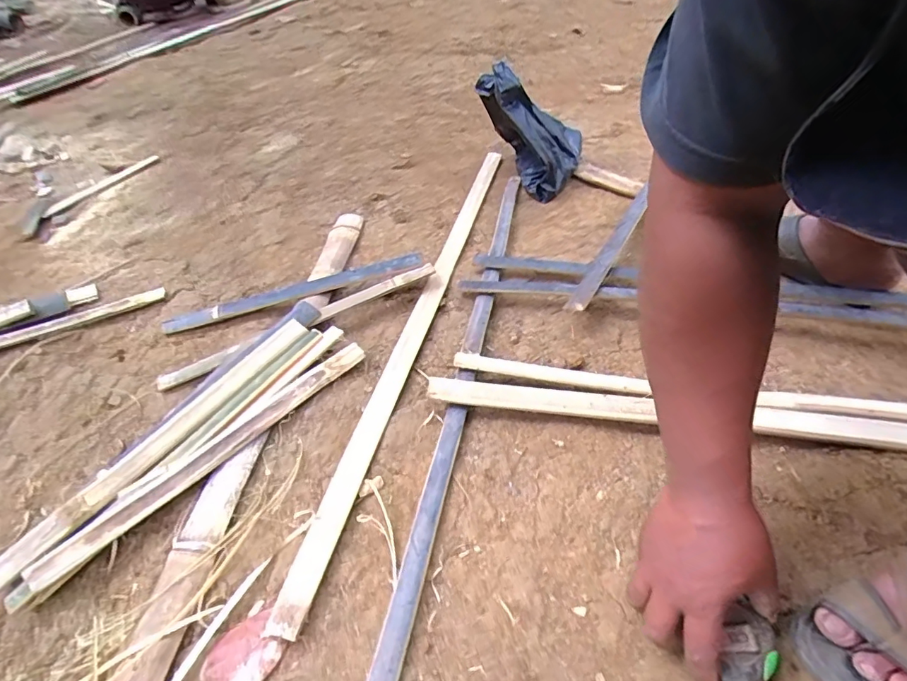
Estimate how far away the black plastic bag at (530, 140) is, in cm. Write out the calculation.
Endpoints: (475, 84), (572, 175)
Real size ~ 23.8 cm
Apparent size = sqrt((572 - 475)**2 + (175 - 84)**2) = 133 px
Focal length ~ 490 px
Depth = focal length * real size / apparent size = 490 * 23.8 / 133 = 87.7 cm
